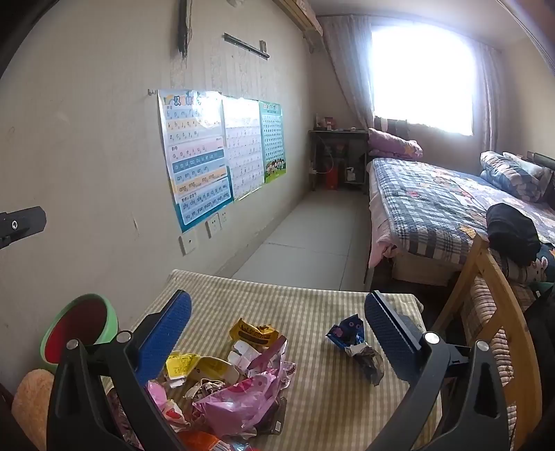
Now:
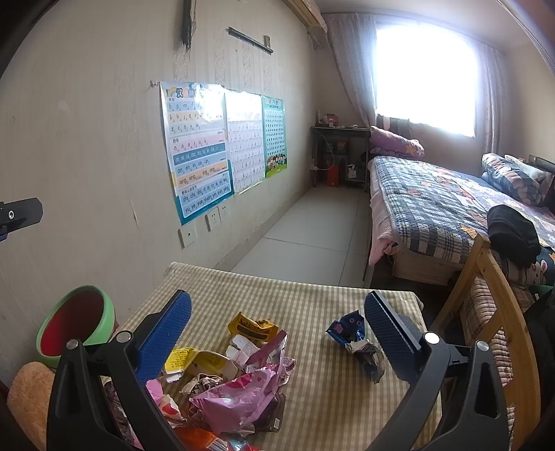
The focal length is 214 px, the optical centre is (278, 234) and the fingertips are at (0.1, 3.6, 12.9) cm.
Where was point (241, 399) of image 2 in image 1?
[242, 403]
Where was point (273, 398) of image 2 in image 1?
[274, 402]
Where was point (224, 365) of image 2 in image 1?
[226, 370]
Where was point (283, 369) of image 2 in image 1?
[284, 373]
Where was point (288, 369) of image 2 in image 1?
[288, 374]
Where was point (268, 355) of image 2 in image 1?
[269, 359]
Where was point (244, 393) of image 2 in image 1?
[245, 397]
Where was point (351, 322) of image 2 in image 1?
[351, 326]
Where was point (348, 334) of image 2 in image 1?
[348, 337]
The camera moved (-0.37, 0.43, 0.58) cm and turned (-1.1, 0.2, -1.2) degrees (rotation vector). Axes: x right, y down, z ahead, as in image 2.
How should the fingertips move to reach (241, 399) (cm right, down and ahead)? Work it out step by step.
In image 1: (242, 403)
Lens distortion: too large to triangulate
Depth by eye ≈ 16.0 cm
Right of the camera ≈ -3.6 cm
Down from the camera ≈ 16.2 cm
Offset = (right, down, depth) − fingertips = (-3.6, 16.2, 16.0) − (0.1, 3.6, 12.9) = (-3.7, 12.6, 3.1) cm
Between the fingers? no
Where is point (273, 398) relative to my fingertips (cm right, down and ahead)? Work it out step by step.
In image 1: (274, 402)
Lens distortion: too large to triangulate
Depth by eye ≈ 19.2 cm
Right of the camera ≈ -0.5 cm
Down from the camera ≈ 18.9 cm
Offset = (right, down, depth) − fingertips = (-0.5, 18.9, 19.2) − (0.1, 3.6, 12.9) = (-0.6, 15.3, 6.3) cm
Between the fingers? no
